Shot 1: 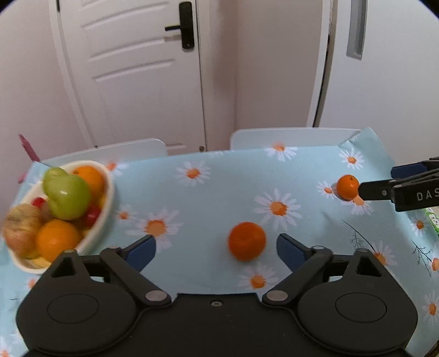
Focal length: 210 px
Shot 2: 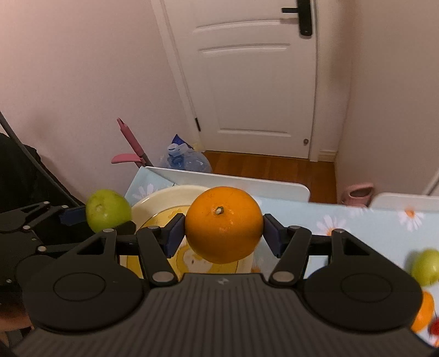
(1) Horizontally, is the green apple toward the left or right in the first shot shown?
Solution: left
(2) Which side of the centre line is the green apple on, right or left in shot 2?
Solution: left
